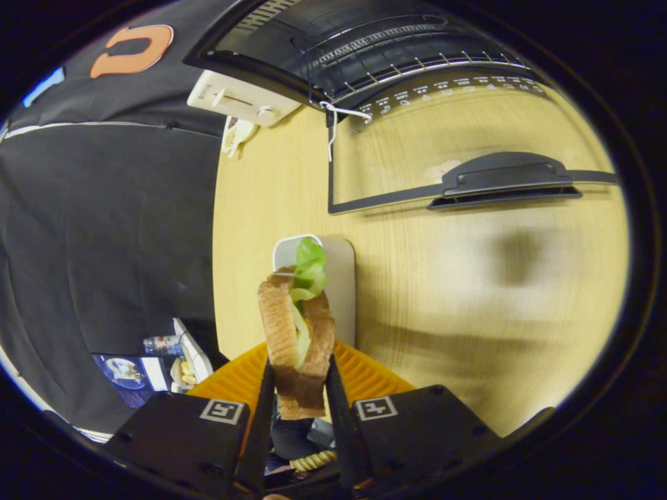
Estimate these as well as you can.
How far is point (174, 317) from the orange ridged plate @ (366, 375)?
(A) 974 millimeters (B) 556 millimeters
(A)
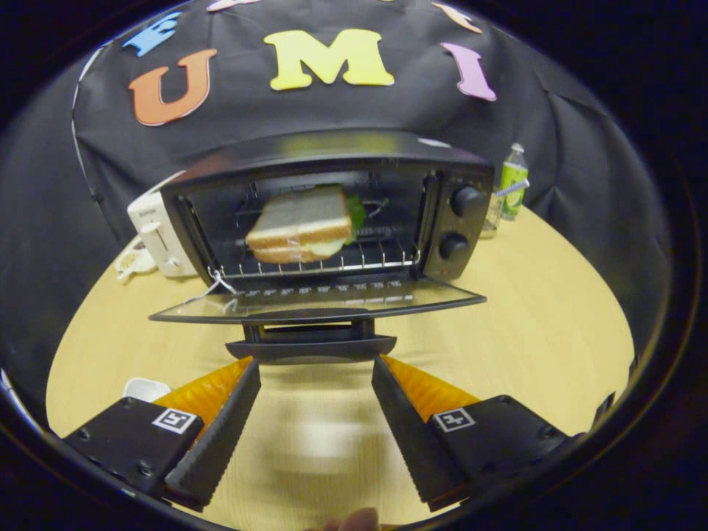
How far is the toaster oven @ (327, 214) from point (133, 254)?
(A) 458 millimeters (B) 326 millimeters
(A)
